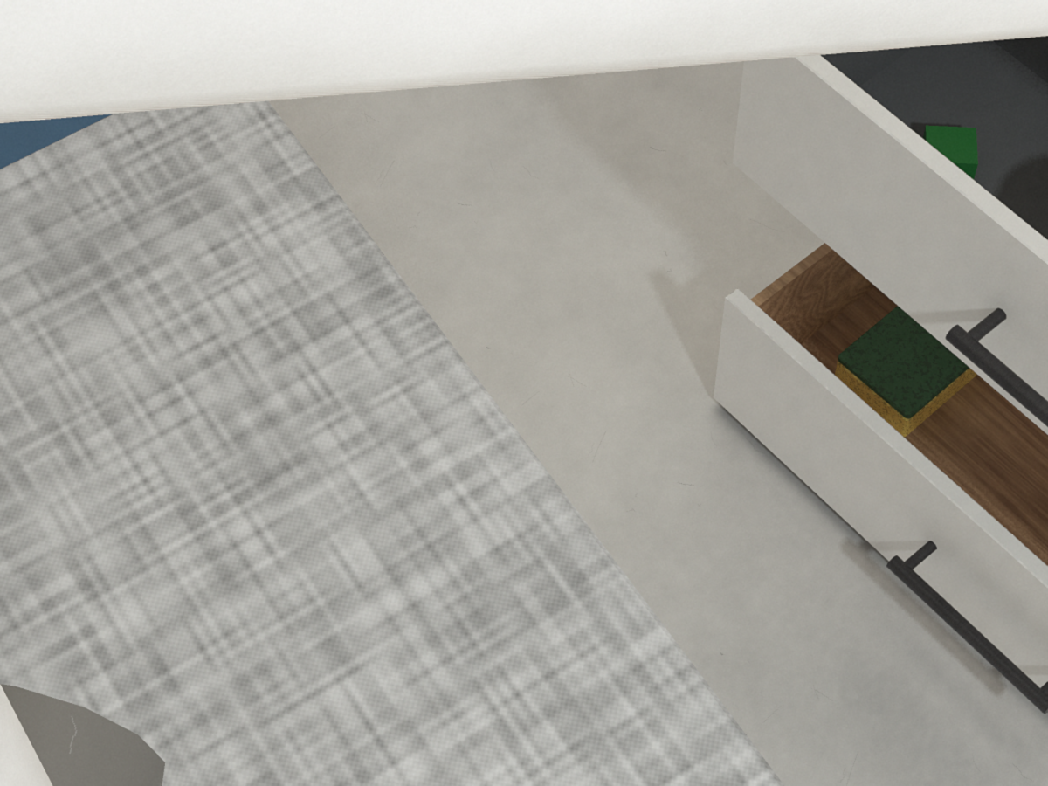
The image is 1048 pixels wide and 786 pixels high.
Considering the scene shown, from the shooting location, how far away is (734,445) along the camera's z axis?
62.29 inches

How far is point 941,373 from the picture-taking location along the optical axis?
1.561 meters

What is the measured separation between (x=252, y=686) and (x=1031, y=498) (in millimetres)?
896

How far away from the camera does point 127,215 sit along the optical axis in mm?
898

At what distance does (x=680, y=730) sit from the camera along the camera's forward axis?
2.534 ft

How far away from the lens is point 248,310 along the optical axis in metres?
0.872

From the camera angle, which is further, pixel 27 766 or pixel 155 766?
pixel 155 766

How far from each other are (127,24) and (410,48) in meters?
0.051

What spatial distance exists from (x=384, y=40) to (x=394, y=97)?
1.464m

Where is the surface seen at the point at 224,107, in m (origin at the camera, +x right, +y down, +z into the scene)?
(-0.132, -0.126, 0.928)

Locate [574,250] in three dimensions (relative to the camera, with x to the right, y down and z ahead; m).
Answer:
(0.040, -0.114, 1.678)

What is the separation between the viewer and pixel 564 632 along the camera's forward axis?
793 mm

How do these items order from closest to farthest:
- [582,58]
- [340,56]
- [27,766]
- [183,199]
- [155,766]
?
[340,56], [582,58], [27,766], [155,766], [183,199]

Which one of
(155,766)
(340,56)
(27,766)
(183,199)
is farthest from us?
(183,199)

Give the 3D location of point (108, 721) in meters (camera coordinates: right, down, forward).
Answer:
(-0.112, 0.089, 0.567)

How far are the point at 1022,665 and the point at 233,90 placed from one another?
1.226 m

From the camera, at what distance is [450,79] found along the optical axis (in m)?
0.340

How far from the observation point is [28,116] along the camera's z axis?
0.302 metres

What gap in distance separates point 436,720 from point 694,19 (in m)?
0.467

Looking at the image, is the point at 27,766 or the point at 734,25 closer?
the point at 734,25

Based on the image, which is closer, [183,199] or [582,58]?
[582,58]

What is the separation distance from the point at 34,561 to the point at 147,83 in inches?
21.41

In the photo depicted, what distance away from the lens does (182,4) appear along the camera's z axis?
0.288 metres
